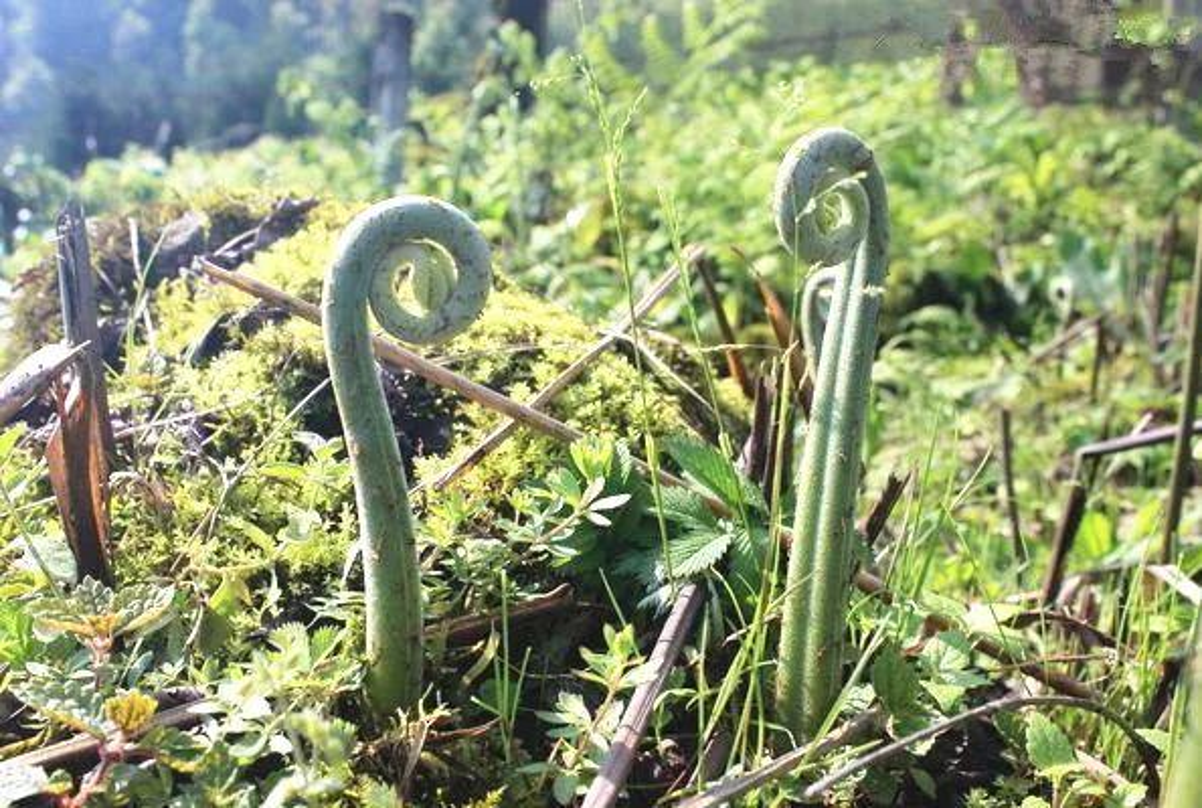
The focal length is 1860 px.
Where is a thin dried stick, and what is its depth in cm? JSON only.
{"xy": [430, 369], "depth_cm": 66.0}
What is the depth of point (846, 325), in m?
0.554
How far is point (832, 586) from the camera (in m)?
0.560
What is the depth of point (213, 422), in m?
0.695
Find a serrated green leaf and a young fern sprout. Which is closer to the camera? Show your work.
Serrated green leaf: pixel (715, 472), depth ≈ 62.1 cm
Young fern sprout: pixel (836, 422), depth ≈ 55.6 cm
Comparison: 55.6 < 62.1
Closer: young fern sprout
